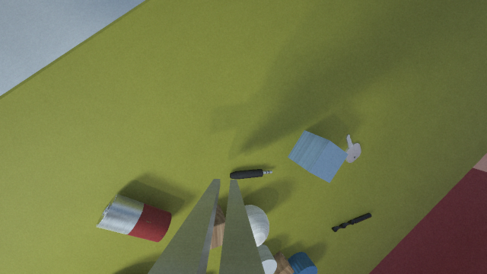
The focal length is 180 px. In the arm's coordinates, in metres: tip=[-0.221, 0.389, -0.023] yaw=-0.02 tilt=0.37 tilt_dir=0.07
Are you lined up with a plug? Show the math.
Plug: at (248, 173)
Spot straight below the gripper: (217, 167)
Error right in the picture ≈ 0.032 m
Error up in the picture ≈ -0.007 m
Picture right, in the arm's axes = (cos(yaw), sin(yaw)) = (cos(-0.02), sin(-0.02)) = (1.000, -0.020)
Picture up, in the arm's axes = (-sin(yaw), cos(yaw)) = (0.020, 1.000)
Move = error right × picture right + error up × picture up = 0.032 × (1.000, -0.020) + (-0.007) × (0.020, 1.000) = (0.032, -0.008) m
Goal = tip + move = (-0.221, 0.389) + (0.032, -0.008) = (-0.189, 0.381) m
Distance to move = √(0.032² + (-0.008)²) = 0.033 m
Lined up (within 0.02 m)? 0.033 ≥ 0.02, so no
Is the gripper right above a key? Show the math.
Key: at (352, 150)
Spot straight below the gripper: (217, 167)
Error right in the picture ≈ 0.196 m
Error up in the picture ≈ 0.002 m
Picture right, in the arm's axes = (cos(yaw), sin(yaw)) = (cos(-0.02), sin(-0.02)) = (1.000, -0.020)
Picture up, in the arm's axes = (-sin(yaw), cos(yaw)) = (0.020, 1.000)
Move = error right × picture right + error up × picture up = 0.196 × (1.000, -0.020) + 0.002 × (0.020, 1.000) = (0.196, -0.002) m
Goal = tip + move = (-0.221, 0.389) + (0.196, -0.002) = (-0.025, 0.387) m
Distance to move = √(0.196² + (-0.002)²) = 0.196 m
Lined up (within 0.02 m)? 0.196 ≥ 0.02, so no
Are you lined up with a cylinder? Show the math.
Cylinder: at (267, 259)
Spot straight below the gripper: (217, 167)
Error right in the picture ≈ 0.061 m
Error up in the picture ≈ -0.128 m
Picture right, in the arm's axes = (cos(yaw), sin(yaw)) = (cos(-0.02), sin(-0.02)) = (1.000, -0.020)
Picture up, in the arm's axes = (-sin(yaw), cos(yaw)) = (0.020, 1.000)
Move = error right × picture right + error up × picture up = 0.061 × (1.000, -0.020) + (-0.128) × (0.020, 1.000) = (0.058, -0.129) m
Goal = tip + move = (-0.221, 0.389) + (0.058, -0.129) = (-0.163, 0.260) m
Distance to move = √(0.058² + (-0.129)²) = 0.141 m
Lined up (within 0.02 m)? 0.141 ≥ 0.02, so no
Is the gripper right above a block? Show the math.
Block: at (318, 155)
Spot straight below the gripper: (217, 167)
Error right in the picture ≈ 0.096 m
Error up in the picture ≈ 0.019 m
Picture right, in the arm's axes = (cos(yaw), sin(yaw)) = (cos(-0.02), sin(-0.02)) = (1.000, -0.020)
Picture up, in the arm's axes = (-sin(yaw), cos(yaw)) = (0.020, 1.000)
Move = error right × picture right + error up × picture up = 0.096 × (1.000, -0.020) + 0.019 × (0.020, 1.000) = (0.096, 0.017) m
Goal = tip + move = (-0.221, 0.389) + (0.096, 0.017) = (-0.125, 0.406) m
Distance to move = √(0.096² + 0.017²) = 0.097 m
Lined up (within 0.02 m)? 0.097 ≥ 0.02, so no
